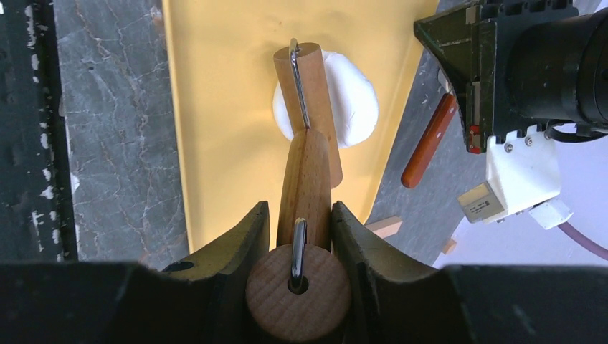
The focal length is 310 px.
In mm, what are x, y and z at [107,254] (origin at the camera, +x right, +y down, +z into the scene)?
(-141, 59, 222)

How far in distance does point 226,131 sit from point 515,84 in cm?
18.9

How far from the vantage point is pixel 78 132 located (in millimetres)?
171

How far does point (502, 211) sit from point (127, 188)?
252mm

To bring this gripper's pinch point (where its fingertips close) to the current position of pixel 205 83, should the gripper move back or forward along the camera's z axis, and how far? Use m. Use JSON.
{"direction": "forward", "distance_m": 0.047}

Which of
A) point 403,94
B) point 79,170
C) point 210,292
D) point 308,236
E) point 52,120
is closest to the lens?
point 210,292

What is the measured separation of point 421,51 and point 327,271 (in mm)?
272

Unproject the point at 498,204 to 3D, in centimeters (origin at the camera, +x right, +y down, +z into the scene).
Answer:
(13.3, 2.1, 20.9)

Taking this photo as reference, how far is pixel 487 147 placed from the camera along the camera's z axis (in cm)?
20.4

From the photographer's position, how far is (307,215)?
0.126 metres

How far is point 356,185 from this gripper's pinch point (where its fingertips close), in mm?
219

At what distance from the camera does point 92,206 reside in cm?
19.7

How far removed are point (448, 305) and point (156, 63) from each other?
0.615 ft

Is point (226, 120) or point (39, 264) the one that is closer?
point (39, 264)

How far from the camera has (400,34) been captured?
0.270 m

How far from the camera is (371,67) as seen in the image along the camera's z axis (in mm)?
272

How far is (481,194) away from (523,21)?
113 mm

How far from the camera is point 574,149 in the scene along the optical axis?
1.817 feet

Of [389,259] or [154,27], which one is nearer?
[389,259]

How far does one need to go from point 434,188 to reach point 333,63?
1.209ft

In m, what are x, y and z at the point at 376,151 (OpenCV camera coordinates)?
(0.082, -0.024, 0.344)

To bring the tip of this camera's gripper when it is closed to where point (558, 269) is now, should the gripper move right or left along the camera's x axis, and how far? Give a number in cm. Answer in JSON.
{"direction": "right", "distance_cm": 3.0}

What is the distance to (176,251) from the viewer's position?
0.848 ft

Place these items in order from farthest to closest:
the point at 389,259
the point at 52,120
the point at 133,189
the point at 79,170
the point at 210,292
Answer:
the point at 133,189
the point at 79,170
the point at 52,120
the point at 389,259
the point at 210,292

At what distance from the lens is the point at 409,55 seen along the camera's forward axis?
290 mm

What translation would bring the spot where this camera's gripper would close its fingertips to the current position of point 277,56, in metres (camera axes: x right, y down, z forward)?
(-0.014, -0.087, 0.038)

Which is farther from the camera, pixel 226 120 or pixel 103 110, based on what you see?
pixel 226 120
